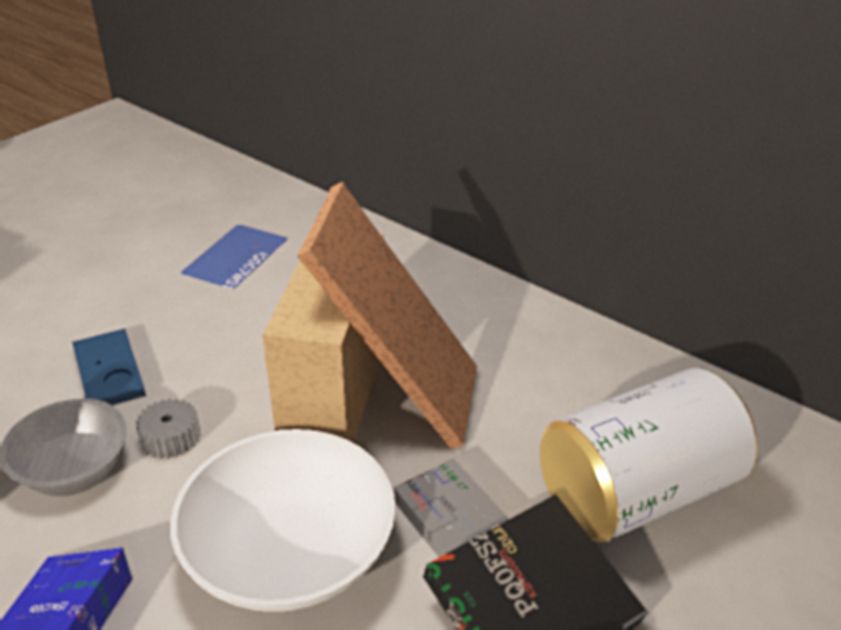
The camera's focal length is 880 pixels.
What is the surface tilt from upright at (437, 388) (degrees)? about 34 degrees
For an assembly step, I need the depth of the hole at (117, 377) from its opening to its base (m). about 0.004 m
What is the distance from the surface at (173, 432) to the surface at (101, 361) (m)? about 0.108 m
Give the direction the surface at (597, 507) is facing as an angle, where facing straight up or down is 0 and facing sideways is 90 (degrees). about 90 degrees
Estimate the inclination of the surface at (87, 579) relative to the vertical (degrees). about 63 degrees
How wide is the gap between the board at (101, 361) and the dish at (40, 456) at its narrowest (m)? about 0.015 m
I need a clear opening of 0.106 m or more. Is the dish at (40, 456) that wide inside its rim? no
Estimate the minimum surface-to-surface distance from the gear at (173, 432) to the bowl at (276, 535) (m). about 0.045 m
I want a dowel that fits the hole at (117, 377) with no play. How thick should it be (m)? about 0.020 m
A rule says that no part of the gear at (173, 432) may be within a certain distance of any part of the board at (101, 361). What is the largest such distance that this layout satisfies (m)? about 0.028 m
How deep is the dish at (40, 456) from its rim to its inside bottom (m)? about 0.018 m
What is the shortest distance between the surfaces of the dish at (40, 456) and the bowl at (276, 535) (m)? about 0.060 m
